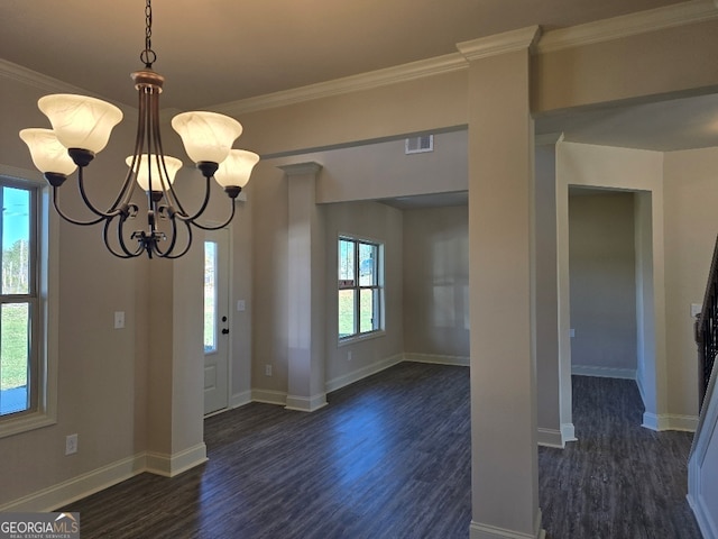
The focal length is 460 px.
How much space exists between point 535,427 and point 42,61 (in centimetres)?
343

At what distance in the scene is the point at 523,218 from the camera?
238 centimetres

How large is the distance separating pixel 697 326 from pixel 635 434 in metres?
1.37

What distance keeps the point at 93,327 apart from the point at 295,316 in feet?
7.87

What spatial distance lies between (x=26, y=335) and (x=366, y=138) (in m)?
2.46

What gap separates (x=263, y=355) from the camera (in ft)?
18.4

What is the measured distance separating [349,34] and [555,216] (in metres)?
2.63

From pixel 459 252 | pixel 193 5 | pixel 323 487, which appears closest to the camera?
pixel 193 5

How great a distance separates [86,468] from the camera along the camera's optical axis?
3.16m

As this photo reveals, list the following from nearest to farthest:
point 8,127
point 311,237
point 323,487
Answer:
point 8,127, point 323,487, point 311,237

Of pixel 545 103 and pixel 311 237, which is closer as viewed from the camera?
pixel 545 103

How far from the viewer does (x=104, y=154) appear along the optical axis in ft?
10.9

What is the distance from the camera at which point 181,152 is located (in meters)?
3.48

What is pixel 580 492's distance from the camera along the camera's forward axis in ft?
10.6

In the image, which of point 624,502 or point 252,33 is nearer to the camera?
point 252,33

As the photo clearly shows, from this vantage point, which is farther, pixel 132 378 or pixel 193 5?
pixel 132 378

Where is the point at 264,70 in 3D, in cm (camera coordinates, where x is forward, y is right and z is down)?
(275, -56, -119)

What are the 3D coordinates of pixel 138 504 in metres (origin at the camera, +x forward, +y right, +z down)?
(3.03, -1.44, 1.54)

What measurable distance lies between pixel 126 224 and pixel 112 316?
0.70m

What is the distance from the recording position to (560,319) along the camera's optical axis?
4.18 m

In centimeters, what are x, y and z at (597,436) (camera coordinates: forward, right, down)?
(434, 223, 156)

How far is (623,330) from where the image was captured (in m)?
6.64

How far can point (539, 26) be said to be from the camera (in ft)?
7.48
